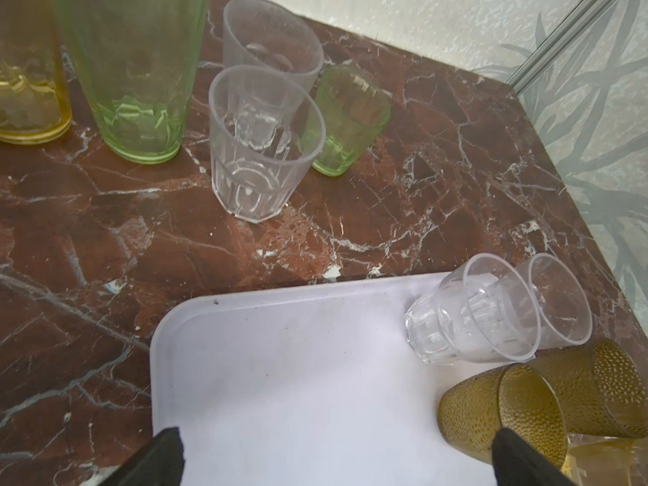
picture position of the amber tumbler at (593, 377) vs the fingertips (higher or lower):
higher
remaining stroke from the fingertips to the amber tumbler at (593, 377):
12.4 centimetres
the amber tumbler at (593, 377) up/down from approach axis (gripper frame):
9.6 centimetres down
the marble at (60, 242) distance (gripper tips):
23.9 centimetres
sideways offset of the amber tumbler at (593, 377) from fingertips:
20.9 centimetres to the right
